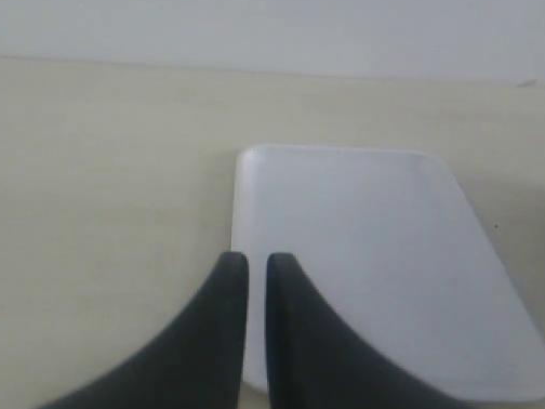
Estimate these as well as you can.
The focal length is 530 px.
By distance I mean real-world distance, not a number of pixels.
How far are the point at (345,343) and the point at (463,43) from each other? The vector from the point at (345,343) to the point at (463,43) has a length of 66.2 centimeters.
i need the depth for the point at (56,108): The distance from the camera to the point at (56,108) is 57.1 centimeters.
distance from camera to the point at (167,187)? The camera sees the point at (167,187) at a depth of 46.9 centimeters.
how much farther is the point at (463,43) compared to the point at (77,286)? Subtracting the depth of the point at (77,286) from that of the point at (463,43) gives 29.1 centimeters.
